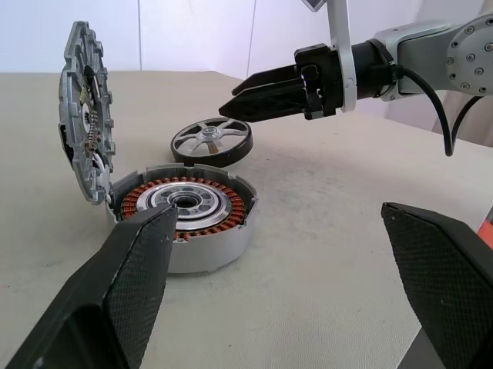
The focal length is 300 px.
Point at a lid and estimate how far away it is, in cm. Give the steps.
Position in the image: (88, 161)
Opposite edges: (80, 21), (90, 201)
Size in the image = sqrt((90 - 80)^2 + (201 - 21)^2) = 180 px
Real size: about 8.3 cm
Depth = focal length * real size / size in the image = 300 * 8.3 / 180 = 13.8 cm
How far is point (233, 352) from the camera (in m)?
0.14
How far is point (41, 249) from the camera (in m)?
0.18
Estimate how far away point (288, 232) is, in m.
0.23
